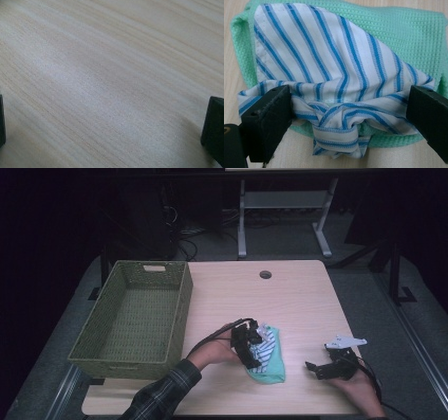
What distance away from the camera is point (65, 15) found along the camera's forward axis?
13.2 cm

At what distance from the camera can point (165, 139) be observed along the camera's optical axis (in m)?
0.103

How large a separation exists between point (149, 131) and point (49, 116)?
48 millimetres

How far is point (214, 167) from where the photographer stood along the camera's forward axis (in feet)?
0.326

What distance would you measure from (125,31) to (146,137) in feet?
0.210

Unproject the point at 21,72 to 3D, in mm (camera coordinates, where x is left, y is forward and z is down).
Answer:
(49, 109, -6)

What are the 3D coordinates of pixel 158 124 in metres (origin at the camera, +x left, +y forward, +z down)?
(-0.022, 0.106, 0.019)

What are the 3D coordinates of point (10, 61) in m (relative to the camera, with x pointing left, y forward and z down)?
(0.057, 0.112, -0.013)

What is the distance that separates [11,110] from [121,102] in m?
0.055

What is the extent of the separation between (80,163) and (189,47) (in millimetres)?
89

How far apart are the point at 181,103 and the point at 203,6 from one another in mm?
75

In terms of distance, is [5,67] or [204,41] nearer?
[5,67]

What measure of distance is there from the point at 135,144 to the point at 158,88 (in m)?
0.032

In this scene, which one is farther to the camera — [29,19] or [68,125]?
[29,19]

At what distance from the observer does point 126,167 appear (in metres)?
0.094

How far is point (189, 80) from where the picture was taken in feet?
0.392

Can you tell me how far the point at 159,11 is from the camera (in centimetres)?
14.2

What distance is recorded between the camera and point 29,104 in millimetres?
102

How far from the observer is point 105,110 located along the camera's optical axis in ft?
0.346

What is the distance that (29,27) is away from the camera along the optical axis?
0.124 metres

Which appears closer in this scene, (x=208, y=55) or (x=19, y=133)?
(x=19, y=133)
